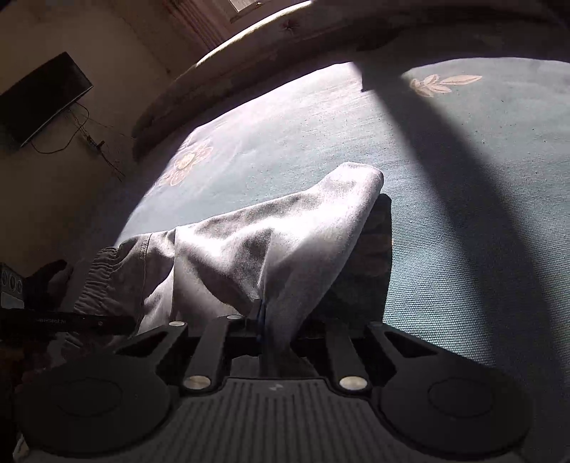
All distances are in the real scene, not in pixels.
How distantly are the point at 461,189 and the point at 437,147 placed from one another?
6.3 cm

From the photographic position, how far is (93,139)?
4.581ft

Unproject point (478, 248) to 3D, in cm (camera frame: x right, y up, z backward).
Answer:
(13.1, -0.4, -13.5)

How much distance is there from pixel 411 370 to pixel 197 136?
2.529 feet

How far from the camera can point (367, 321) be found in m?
0.15

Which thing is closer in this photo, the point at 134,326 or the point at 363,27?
the point at 134,326

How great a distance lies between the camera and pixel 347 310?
14.5 centimetres

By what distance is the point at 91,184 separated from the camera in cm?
139.3

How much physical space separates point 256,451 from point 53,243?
1.73 metres

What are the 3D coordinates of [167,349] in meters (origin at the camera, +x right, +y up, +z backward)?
(-0.031, -0.031, -0.066)

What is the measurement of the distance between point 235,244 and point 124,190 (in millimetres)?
875

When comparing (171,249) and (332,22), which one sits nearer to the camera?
(171,249)

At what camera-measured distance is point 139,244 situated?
25.9cm

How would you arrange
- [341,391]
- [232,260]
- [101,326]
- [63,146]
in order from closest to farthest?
[341,391] → [232,260] → [101,326] → [63,146]

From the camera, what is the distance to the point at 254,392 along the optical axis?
0.174 ft

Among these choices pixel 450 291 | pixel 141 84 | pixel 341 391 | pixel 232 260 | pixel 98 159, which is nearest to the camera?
pixel 341 391

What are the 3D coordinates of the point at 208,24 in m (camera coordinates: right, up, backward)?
(-0.631, 2.004, -1.728)

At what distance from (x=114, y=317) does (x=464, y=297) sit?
301 mm

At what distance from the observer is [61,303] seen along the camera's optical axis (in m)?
0.56

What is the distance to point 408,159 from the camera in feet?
0.71

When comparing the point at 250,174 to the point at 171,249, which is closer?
the point at 171,249

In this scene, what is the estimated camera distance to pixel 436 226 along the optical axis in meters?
0.16

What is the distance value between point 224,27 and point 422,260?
8.808 feet
